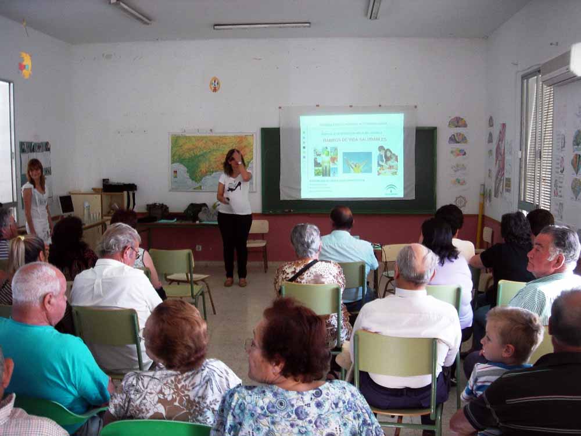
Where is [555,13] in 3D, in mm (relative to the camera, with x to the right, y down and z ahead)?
(2382, -1843, 4945)

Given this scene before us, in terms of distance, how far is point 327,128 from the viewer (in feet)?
24.6

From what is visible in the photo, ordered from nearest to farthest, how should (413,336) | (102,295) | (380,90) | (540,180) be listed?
(413,336) < (102,295) < (540,180) < (380,90)

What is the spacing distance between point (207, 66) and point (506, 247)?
518cm

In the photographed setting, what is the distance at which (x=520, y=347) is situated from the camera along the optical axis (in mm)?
1932

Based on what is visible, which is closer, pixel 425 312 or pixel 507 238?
pixel 425 312

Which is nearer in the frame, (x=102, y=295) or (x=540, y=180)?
(x=102, y=295)

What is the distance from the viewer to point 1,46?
235 inches

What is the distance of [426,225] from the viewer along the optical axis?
3605mm

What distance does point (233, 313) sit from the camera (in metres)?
5.53

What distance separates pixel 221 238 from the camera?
782cm

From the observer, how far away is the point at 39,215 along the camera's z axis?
600cm

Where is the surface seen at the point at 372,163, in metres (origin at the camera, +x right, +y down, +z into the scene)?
(1.11, -0.75, 7.49)

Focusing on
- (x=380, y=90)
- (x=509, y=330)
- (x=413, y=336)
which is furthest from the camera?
(x=380, y=90)

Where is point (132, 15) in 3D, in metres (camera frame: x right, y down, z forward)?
(-1.73, -2.21, 6.02)

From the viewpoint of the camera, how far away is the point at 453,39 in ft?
24.0

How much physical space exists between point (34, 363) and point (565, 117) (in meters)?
4.54

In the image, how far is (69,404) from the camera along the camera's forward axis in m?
2.14

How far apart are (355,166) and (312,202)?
763mm

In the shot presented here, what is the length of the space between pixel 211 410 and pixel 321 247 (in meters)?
2.46

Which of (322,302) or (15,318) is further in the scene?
(322,302)

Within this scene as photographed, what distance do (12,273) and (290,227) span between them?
16.1 feet

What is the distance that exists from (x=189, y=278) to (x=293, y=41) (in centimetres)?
378
